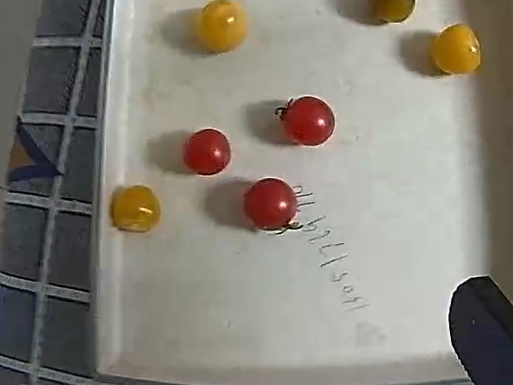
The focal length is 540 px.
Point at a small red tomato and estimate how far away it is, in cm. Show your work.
Pixel: (269, 203)
Endpoints: (243, 204), (297, 204)
Apparent span = 297 − 243 = 54 px
Real span ≈ 2.3 cm
Distance from the camera = focal length × real span / apparent span = 540 × 2.3 / 54 = 23.0 cm
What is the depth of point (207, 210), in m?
0.247
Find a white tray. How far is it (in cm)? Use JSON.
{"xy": [444, 179], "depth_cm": 23.7}
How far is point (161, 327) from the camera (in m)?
0.237
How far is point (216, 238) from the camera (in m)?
0.243
